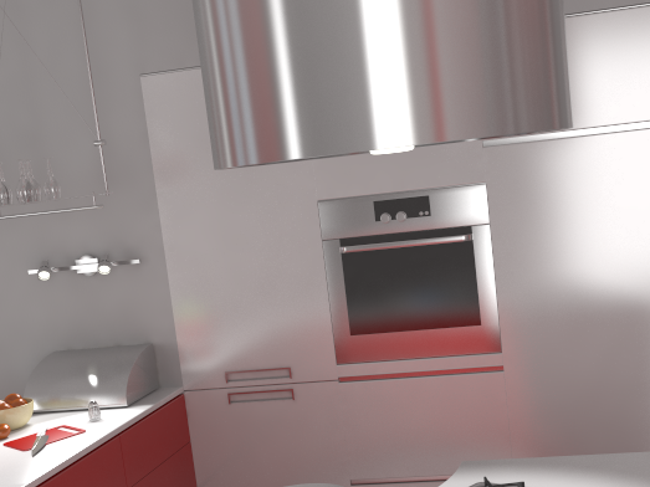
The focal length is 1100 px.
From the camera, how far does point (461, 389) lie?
3.88 m

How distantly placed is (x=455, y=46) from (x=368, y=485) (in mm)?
2592

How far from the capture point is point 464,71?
5.57 ft

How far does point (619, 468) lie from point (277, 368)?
1775mm

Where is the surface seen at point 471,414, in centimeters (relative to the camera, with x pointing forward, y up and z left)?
(389, -61, -52)

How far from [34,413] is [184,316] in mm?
643

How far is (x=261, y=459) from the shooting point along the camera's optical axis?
4082mm

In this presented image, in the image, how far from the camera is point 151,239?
13.4ft

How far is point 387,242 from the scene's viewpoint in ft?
12.7

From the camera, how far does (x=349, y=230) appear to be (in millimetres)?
3925

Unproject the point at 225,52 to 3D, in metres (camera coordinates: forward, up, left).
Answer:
(1.81, 0.31, 0.16)

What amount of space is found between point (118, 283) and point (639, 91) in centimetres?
198

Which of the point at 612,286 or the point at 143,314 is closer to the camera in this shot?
the point at 612,286

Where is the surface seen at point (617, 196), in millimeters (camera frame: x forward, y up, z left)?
(3704, 155, -979)

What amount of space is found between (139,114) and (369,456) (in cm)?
150

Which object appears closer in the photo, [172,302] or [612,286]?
[612,286]

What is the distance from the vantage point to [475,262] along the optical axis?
3.83 metres

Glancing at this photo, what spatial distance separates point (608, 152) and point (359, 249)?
2.96 feet

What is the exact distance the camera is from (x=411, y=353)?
392cm

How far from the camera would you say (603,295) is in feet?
12.3
